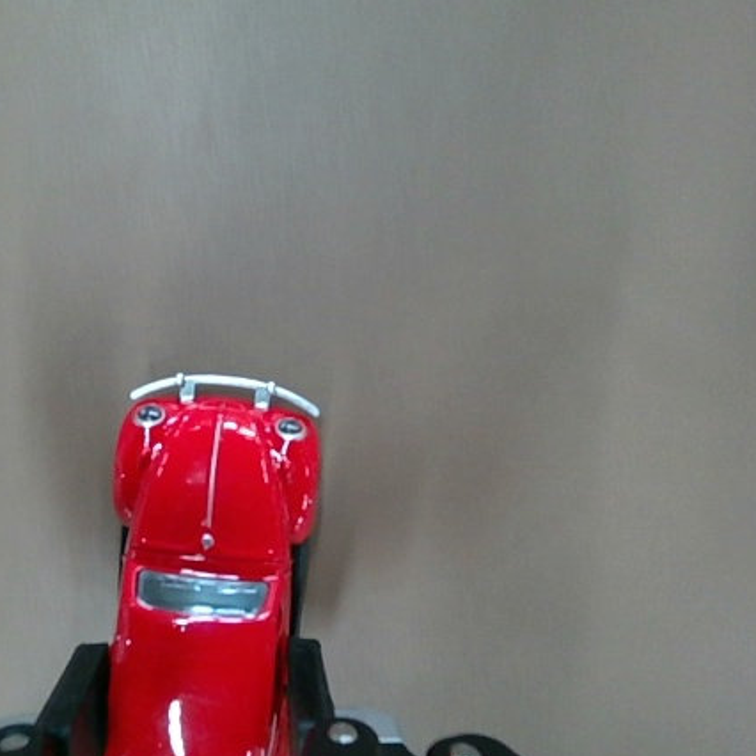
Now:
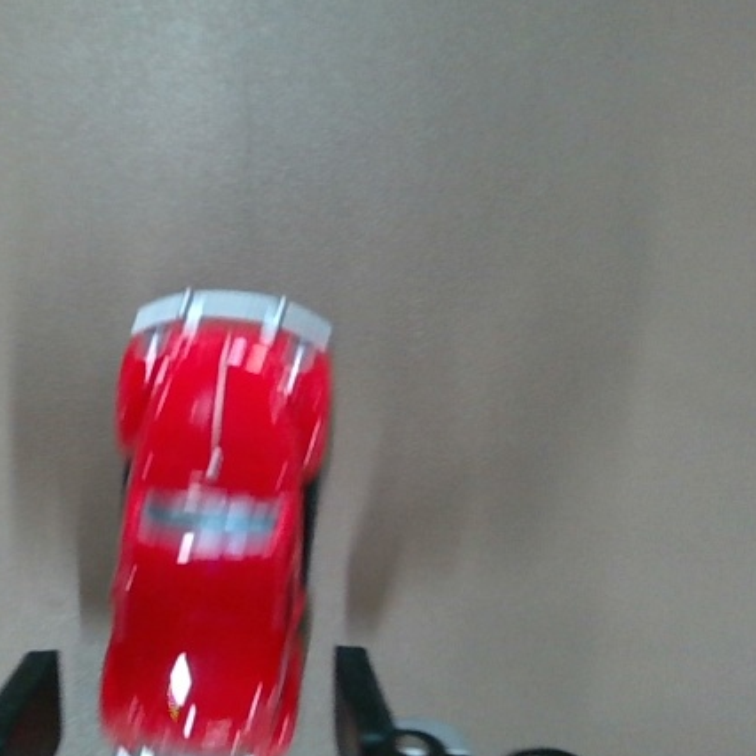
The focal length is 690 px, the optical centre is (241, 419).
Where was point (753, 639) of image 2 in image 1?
out of view
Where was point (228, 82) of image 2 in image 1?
hidden
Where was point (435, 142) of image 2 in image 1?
[451, 560]
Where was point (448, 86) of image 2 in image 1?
[463, 513]
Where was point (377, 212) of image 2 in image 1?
[398, 618]
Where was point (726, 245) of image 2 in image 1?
[711, 649]
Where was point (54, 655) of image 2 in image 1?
on the gripper
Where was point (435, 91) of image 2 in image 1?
[452, 517]
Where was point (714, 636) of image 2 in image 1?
out of view
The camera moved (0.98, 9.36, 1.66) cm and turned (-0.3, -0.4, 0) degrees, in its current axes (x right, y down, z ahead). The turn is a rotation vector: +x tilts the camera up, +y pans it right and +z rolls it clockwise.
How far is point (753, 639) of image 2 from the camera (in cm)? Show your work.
In image 1: out of view, so can't triangulate
Depth ≈ 16.0 cm
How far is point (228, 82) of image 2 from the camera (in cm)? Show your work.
In image 1: hidden, so can't triangulate
Depth ≈ 14.9 cm
